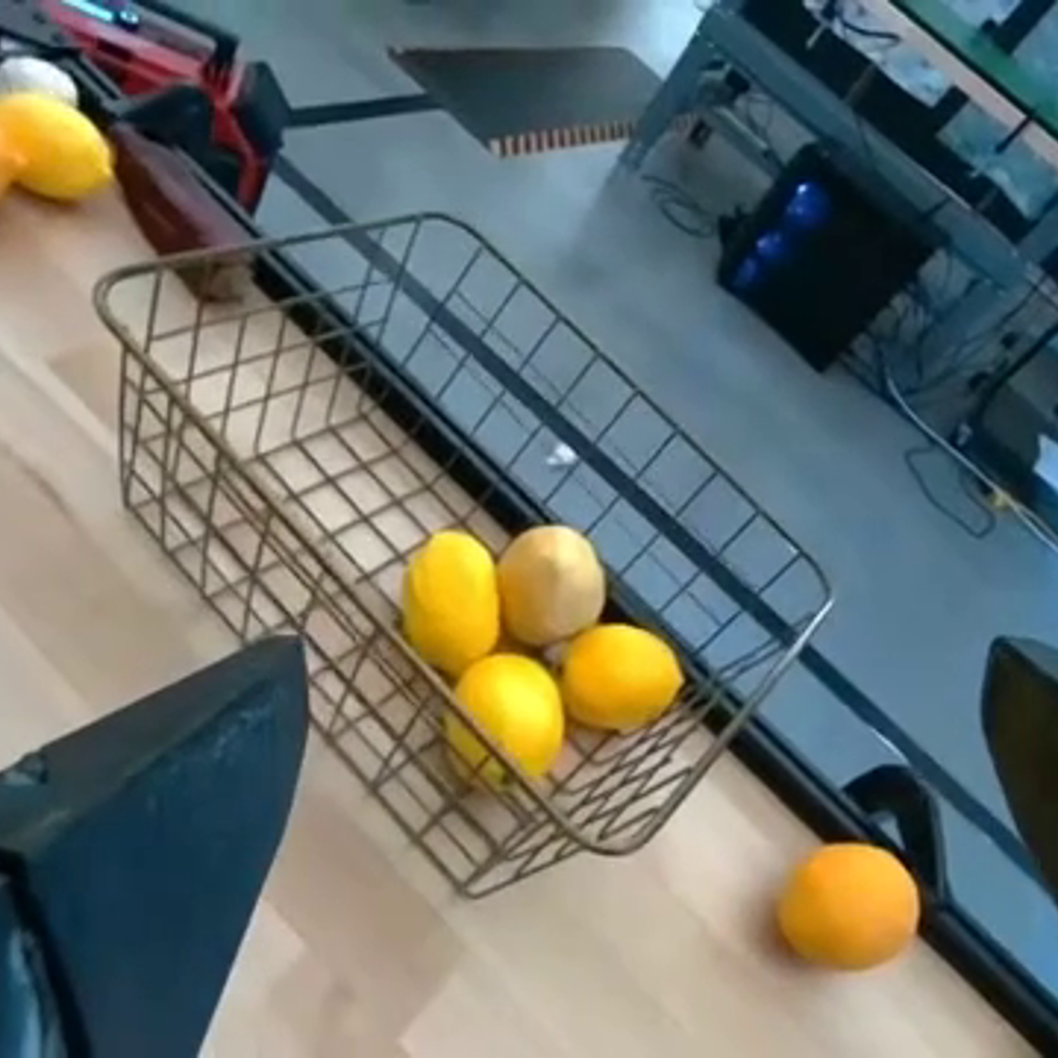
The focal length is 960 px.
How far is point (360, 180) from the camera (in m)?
2.49
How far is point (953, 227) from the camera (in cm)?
302.1
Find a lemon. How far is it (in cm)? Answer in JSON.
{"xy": [54, 136], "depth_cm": 50.9}
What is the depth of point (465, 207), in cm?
266.9
